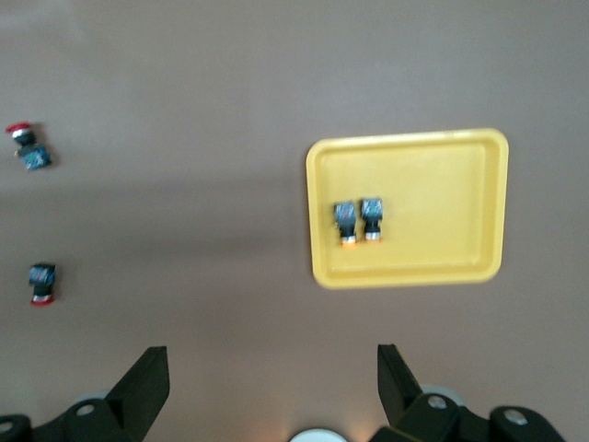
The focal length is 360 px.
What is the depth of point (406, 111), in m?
0.601
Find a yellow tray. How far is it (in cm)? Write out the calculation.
Location: (440, 181)
Edges: (310, 214), (504, 203)
Size in the image = √((504 - 310)² + (214 - 203)²) = 194 px
Actual size ≈ 33.6 cm
Depth = focal length · actual size / size in the image = 360 · 33.6 / 194 = 62.4 cm
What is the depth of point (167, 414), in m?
0.769
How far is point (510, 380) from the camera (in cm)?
71.0
